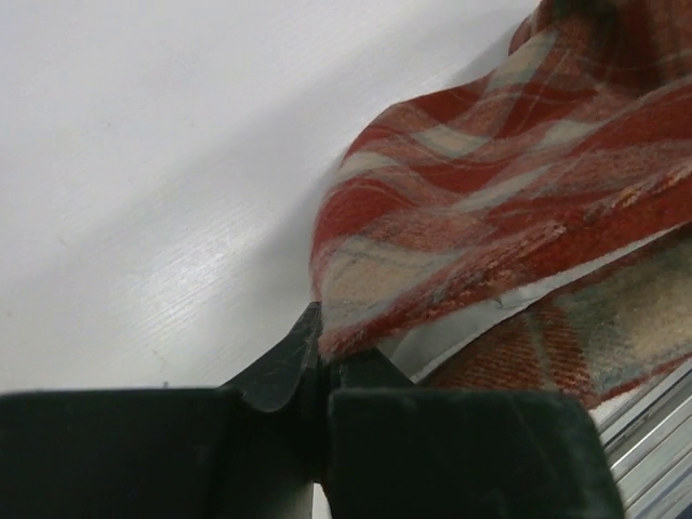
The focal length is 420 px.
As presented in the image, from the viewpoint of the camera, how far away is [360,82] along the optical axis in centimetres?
34.0

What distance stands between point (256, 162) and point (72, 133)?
12.9cm

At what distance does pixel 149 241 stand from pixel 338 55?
0.206m

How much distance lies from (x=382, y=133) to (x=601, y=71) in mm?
159

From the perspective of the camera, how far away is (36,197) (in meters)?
0.295

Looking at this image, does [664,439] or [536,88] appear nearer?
[536,88]

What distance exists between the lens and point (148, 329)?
12.24 inches

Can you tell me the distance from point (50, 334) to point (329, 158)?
24.1 centimetres

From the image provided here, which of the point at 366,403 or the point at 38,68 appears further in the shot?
the point at 38,68

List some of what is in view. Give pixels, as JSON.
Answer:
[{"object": "plaid skirt", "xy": [508, 227]}]

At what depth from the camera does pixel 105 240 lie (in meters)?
0.304

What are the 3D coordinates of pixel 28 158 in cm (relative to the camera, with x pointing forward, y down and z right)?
(29.4, -7.1, -21.9)

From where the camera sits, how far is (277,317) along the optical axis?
330 millimetres

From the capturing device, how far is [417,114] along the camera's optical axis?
0.331 metres

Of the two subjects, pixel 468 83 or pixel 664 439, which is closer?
pixel 468 83

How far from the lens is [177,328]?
315 millimetres

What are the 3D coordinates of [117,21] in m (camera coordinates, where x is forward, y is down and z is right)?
(0.304, -0.173, -0.163)

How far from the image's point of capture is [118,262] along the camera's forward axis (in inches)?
12.05
